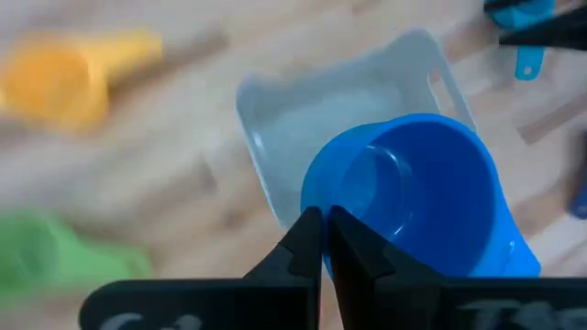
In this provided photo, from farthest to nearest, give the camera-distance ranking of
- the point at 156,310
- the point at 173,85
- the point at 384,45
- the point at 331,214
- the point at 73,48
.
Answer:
the point at 384,45
the point at 173,85
the point at 73,48
the point at 331,214
the point at 156,310

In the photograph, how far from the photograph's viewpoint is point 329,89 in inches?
13.27

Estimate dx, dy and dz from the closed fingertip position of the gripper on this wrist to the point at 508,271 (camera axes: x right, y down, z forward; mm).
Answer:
(81, 25, 16)

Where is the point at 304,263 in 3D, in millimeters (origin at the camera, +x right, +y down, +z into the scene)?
(2, 21, 64)

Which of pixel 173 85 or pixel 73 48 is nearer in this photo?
pixel 73 48

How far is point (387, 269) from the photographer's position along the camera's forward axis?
0.06 metres

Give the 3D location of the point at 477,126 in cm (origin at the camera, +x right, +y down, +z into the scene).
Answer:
(22.0, -5.0, 35.7)

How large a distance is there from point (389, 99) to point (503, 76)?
16.0 centimetres

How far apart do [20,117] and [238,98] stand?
21.7 centimetres

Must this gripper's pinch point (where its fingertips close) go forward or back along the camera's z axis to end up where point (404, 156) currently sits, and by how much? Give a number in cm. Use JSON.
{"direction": "forward", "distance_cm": 4.0}

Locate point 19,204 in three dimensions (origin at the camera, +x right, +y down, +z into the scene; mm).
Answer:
(-267, 35, 283)

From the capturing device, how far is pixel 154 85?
1.038 ft

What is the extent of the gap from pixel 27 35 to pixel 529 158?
58.4cm

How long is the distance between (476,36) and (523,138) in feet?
0.47

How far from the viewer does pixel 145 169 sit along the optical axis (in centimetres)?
30.2

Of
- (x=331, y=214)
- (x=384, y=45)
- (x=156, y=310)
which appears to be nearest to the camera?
(x=156, y=310)

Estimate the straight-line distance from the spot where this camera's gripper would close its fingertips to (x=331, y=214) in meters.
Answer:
0.01

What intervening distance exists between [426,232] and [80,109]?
0.31 meters

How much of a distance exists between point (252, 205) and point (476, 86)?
1.010 ft

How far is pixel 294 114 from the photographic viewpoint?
12.90 inches

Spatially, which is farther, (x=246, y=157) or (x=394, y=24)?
(x=394, y=24)

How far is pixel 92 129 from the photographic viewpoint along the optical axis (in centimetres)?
30.2

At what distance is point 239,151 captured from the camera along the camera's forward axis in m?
0.32

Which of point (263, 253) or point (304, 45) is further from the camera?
point (304, 45)

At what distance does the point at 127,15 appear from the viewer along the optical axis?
0.32 m

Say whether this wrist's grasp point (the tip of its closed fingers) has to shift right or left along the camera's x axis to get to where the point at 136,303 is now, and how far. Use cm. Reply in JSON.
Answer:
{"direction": "left", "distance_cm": 2.9}

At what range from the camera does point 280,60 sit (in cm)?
33.8
